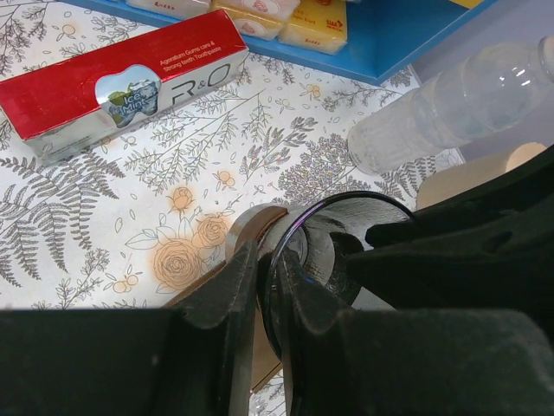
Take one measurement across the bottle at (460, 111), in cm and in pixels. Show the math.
True size ≈ 5.9 cm
Edges: (439, 73), (475, 139)
Apparent size = √((475 - 439)² + (139 - 73)²) = 75 px
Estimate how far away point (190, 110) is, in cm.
31.1
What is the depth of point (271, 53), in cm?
34.7
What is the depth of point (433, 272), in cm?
12.6
